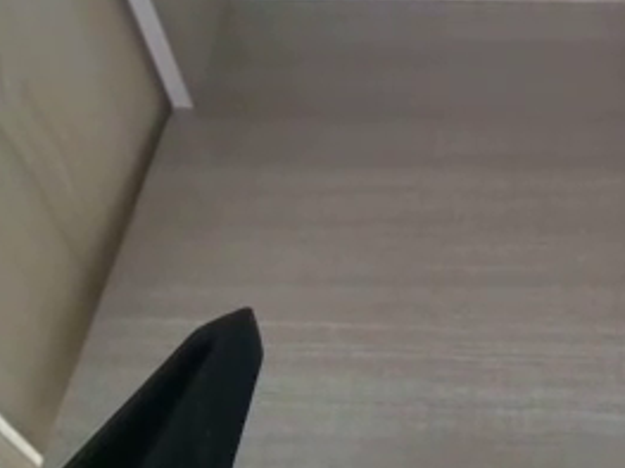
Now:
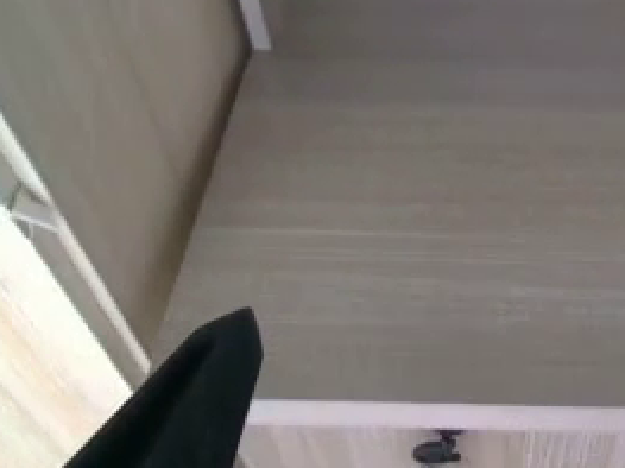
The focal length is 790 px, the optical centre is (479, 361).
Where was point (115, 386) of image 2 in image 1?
out of view
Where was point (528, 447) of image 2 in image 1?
out of view
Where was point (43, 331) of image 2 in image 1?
out of view
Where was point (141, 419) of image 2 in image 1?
on the gripper
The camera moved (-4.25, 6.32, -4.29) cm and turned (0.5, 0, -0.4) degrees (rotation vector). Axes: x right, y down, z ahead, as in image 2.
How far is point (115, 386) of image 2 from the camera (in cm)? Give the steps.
Match in image 1: out of view, so can't triangulate
Estimated depth ≈ 50.0 cm
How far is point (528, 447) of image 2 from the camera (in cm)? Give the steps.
Match in image 1: out of view, so can't triangulate
Estimated depth ≈ 50.2 cm
